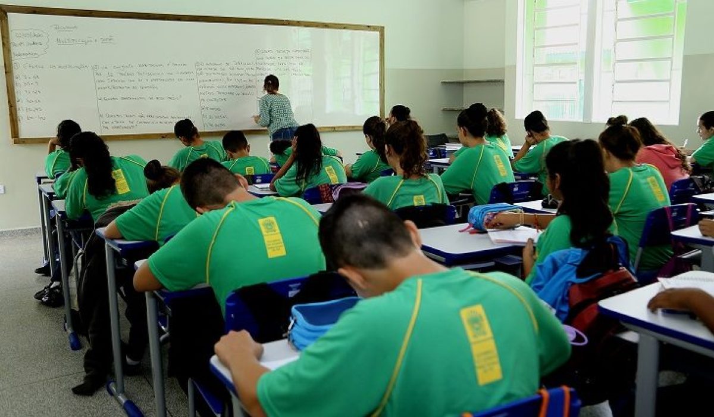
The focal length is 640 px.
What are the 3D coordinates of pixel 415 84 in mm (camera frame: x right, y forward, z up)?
(865, 9477, 1831)

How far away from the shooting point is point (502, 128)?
20.7 feet

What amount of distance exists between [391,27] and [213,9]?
2624 mm

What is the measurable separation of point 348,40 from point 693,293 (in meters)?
7.46

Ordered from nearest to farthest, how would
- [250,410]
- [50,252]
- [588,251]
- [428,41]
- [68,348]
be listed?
1. [250,410]
2. [588,251]
3. [68,348]
4. [50,252]
5. [428,41]

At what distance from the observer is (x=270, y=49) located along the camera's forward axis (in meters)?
8.07

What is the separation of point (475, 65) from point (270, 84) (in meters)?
3.65

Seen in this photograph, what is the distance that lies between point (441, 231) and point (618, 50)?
19.3 feet

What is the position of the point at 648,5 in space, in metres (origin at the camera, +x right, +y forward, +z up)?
(3.40, 7.47, 2.36)

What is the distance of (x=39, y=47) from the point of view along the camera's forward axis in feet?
22.0

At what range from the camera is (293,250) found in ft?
6.92

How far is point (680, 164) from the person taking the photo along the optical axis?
455 centimetres

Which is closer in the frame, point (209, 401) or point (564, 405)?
point (564, 405)

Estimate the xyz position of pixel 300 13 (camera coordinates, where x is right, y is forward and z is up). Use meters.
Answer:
(-0.73, 8.28, 2.51)

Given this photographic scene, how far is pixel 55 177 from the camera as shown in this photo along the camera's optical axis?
5.13 metres

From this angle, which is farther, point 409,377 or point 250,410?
point 250,410

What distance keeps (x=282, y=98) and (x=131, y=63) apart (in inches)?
69.2

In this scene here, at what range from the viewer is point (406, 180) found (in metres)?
3.47

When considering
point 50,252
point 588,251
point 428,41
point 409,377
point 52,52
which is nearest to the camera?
point 409,377

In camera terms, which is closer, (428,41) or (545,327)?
(545,327)

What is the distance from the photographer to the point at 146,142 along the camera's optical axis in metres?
7.45

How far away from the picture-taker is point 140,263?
7.95ft

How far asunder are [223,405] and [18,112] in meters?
5.90
